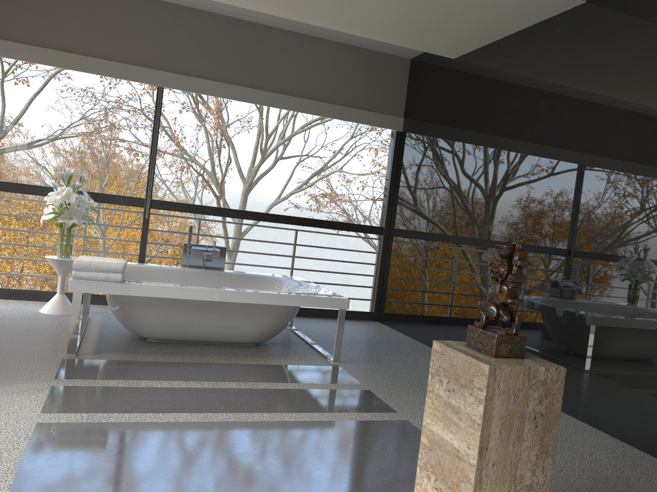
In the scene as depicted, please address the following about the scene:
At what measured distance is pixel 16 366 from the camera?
3357 millimetres

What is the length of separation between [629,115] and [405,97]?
3.21 m

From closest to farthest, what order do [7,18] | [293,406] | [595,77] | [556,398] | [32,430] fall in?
1. [556,398]
2. [32,430]
3. [293,406]
4. [595,77]
5. [7,18]

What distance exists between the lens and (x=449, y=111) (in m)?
5.50

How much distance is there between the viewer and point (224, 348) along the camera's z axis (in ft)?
14.4

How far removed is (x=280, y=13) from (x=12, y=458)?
393 centimetres

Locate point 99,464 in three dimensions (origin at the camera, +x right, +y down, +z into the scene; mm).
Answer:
(-908, 890, 2252)

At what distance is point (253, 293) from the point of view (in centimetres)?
406

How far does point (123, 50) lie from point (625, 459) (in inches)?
204

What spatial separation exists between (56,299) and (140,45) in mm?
2498

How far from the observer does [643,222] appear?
331 cm

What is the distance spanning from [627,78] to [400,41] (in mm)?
2208

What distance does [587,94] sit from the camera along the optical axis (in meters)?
3.83

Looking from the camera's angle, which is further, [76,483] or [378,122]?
[378,122]

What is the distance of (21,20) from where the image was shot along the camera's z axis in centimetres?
511

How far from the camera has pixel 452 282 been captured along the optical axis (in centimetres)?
515

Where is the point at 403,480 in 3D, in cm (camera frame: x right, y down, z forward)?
(32, 103, 244)

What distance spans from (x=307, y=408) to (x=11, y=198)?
24.0 ft

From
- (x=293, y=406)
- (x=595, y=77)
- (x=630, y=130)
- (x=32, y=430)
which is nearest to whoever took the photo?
(x=32, y=430)

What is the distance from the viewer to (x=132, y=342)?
13.9ft

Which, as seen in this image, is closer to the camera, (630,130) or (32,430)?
(32,430)

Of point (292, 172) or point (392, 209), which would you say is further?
point (292, 172)

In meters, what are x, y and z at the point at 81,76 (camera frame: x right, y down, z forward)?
(-3.15, -2.09, 7.24)
